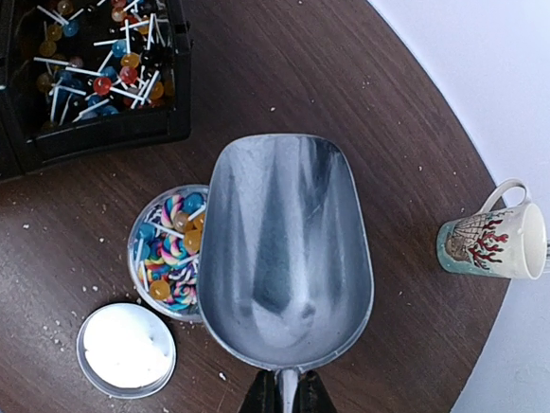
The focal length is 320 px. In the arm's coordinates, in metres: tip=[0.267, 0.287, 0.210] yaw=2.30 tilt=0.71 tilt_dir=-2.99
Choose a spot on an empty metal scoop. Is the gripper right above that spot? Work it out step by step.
Empty metal scoop: pixel (282, 251)
Going straight down, the gripper lands at: (192, 308)
Error right in the image: about 0.010 m
Error up in the image: about 0.044 m
Image right, in the arm's axes = (cos(yaw), sin(yaw)) = (cos(2.30), sin(2.30)) = (-0.666, 0.746)
Image up, in the arm's axes = (-sin(yaw), cos(yaw)) = (-0.746, -0.666)
Move = error right * image right + error up * image up = 0.010 * (-0.666, 0.746) + 0.044 * (-0.746, -0.666) = (-0.039, -0.022) m
Goal = tip + move = (0.267, 0.287) + (-0.039, -0.022) = (0.228, 0.265) m
Length of the move = sqrt((-0.039)^2 + (-0.022)^2) = 0.045 m
Lined up (within 0.02 m)? 0.045 >= 0.02, so no
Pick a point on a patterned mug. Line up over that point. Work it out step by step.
Patterned mug: pixel (493, 241)
Going straight down, the gripper lands at: (192, 308)
Error right in the image: about 0.319 m
Error up in the image: about 0.053 m
Image right, in the arm's axes = (cos(yaw), sin(yaw)) = (cos(2.30), sin(2.30)) = (-0.666, 0.746)
Image up, in the arm's axes = (-sin(yaw), cos(yaw)) = (-0.746, -0.666)
Move = error right * image right + error up * image up = 0.319 * (-0.666, 0.746) + 0.053 * (-0.746, -0.666) = (-0.252, 0.203) m
Goal = tip + move = (0.267, 0.287) + (-0.252, 0.203) = (0.015, 0.490) m
Length of the move = sqrt((-0.252)^2 + 0.203^2) = 0.324 m
Already lined up (within 0.02 m)? 0.324 >= 0.02, so no
